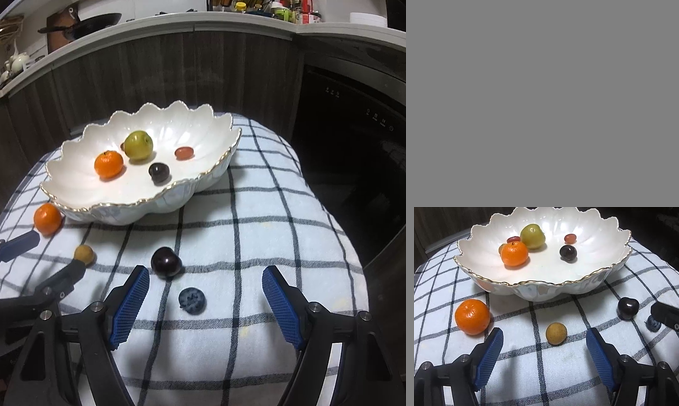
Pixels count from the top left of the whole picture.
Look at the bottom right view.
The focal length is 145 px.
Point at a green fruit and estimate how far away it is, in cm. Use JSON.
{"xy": [532, 236], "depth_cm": 24.2}
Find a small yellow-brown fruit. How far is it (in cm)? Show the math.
Pixel: (556, 333)
Opposite edges: (545, 334), (567, 334)
Apparent size = 567 - 545 = 22 px
Actual size ≈ 2.2 cm
Depth = focal length * actual size / apparent size = 145 * 2.2 / 22 = 14.5 cm
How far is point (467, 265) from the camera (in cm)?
17.6
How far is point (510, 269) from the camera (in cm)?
23.4
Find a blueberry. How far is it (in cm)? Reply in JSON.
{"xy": [653, 324], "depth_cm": 13.3}
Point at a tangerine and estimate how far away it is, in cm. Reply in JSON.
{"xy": [514, 254], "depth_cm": 21.7}
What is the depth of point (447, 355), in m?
0.14
